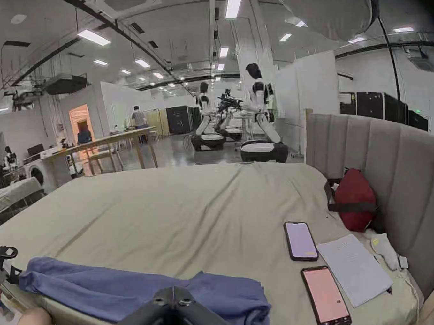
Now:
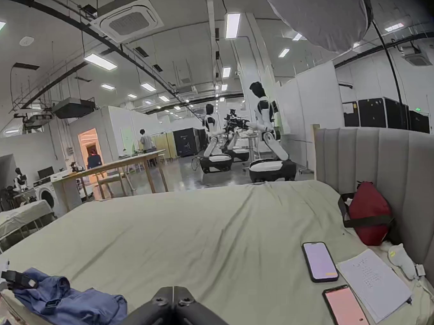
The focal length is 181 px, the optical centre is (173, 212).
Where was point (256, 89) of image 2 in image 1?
[252, 70]
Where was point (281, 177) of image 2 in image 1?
[272, 159]
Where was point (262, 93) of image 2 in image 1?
[258, 75]
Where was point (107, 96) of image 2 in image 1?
[100, 72]
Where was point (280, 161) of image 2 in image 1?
[272, 144]
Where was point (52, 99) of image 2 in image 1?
[43, 75]
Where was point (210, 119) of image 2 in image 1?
[204, 98]
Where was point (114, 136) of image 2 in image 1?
[105, 112]
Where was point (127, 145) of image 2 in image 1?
[118, 122]
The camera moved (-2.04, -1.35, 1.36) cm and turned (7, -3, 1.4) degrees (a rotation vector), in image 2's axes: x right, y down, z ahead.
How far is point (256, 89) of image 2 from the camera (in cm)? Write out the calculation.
In image 1: (252, 70)
Lens distortion: too large to triangulate
Estimated depth ≈ 202.8 cm
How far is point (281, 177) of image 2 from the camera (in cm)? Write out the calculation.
In image 1: (272, 159)
Lens distortion: too large to triangulate
Estimated depth ≈ 221.8 cm
